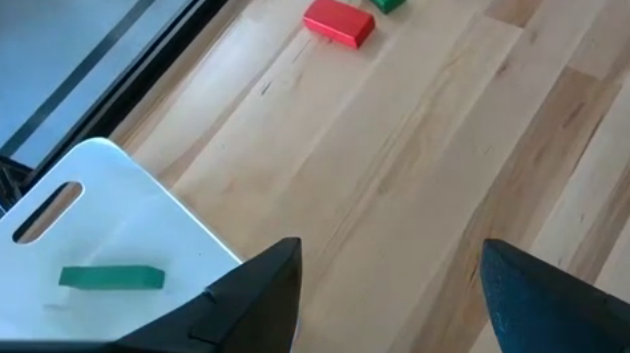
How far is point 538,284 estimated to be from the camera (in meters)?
0.08

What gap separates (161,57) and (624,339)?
442 millimetres

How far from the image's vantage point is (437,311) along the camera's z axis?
0.917ft

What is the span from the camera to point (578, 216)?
0.906ft

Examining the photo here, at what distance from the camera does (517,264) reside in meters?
0.09

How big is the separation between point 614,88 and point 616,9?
76 millimetres

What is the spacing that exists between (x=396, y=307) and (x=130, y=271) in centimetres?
19.9

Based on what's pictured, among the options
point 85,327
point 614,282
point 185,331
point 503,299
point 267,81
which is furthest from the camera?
point 267,81

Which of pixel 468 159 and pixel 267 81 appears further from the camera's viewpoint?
pixel 267 81

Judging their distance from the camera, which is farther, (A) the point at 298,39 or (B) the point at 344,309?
(A) the point at 298,39

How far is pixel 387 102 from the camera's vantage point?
354mm

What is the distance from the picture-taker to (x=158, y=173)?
391 mm

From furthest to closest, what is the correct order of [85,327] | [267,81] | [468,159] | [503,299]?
[267,81] → [85,327] → [468,159] → [503,299]

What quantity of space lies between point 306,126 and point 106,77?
1.64 meters

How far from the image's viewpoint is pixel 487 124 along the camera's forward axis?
32.2 cm

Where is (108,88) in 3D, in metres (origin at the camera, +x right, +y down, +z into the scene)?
(-0.191, -0.082, 0.421)

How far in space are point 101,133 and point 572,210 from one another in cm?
40.4

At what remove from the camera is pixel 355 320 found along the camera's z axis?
11.55 inches

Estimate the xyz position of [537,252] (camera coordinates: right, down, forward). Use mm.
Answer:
(150, 52, 275)

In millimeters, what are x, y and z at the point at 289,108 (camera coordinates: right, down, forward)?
(-21, -59, 380)

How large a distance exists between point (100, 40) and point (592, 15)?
1.93m

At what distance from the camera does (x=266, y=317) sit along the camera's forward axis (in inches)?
2.93

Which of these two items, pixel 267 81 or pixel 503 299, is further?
pixel 267 81
